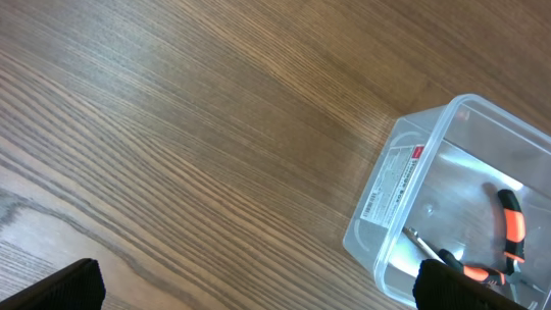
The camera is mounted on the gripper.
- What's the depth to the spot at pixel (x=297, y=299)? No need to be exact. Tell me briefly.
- It's roughly 14 inches from the lens.
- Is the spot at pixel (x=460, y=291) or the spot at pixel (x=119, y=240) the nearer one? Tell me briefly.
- I'd say the spot at pixel (x=460, y=291).
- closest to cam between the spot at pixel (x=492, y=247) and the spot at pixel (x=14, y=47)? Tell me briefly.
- The spot at pixel (x=14, y=47) sits closer.
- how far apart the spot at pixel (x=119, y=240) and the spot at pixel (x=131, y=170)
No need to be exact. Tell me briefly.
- I'd say 3 inches.
